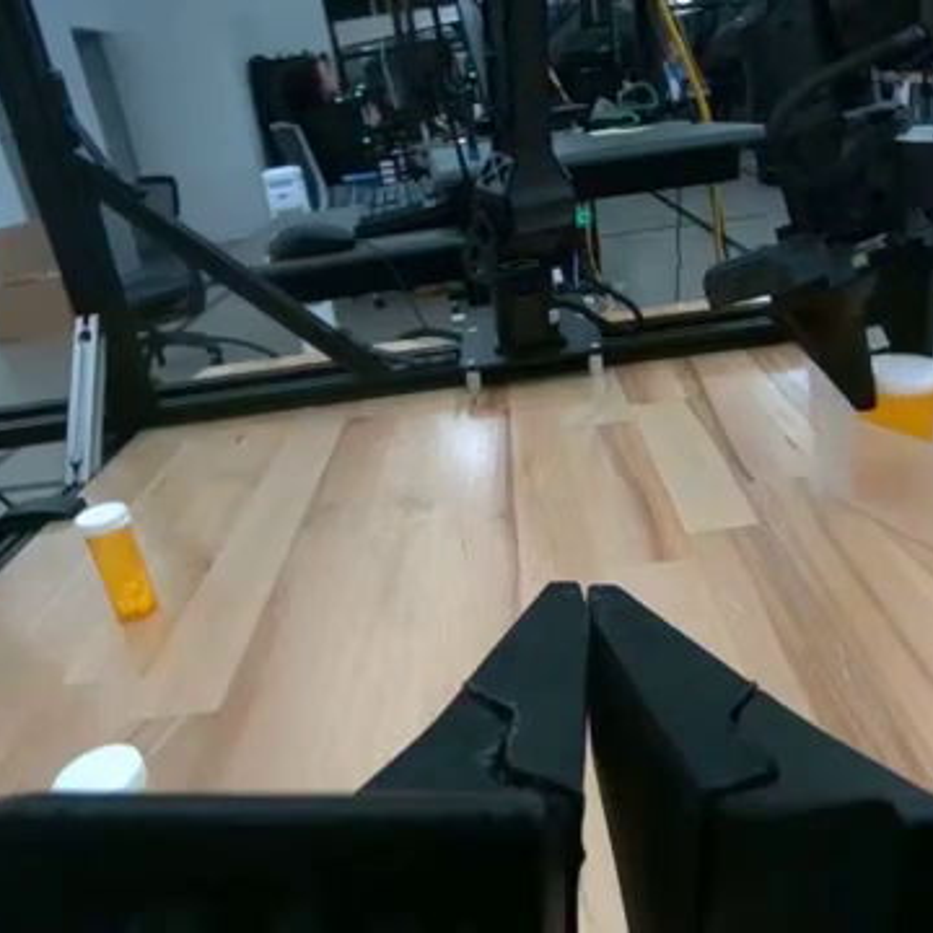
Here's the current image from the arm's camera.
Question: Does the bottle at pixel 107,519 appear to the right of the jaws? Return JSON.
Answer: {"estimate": false}

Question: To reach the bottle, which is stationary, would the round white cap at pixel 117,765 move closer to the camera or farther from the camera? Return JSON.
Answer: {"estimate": "farther"}

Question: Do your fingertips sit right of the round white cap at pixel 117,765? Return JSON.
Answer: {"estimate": true}

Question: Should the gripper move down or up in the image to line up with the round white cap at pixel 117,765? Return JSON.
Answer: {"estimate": "down"}

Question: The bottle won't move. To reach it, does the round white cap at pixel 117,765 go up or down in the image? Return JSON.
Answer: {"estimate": "up"}

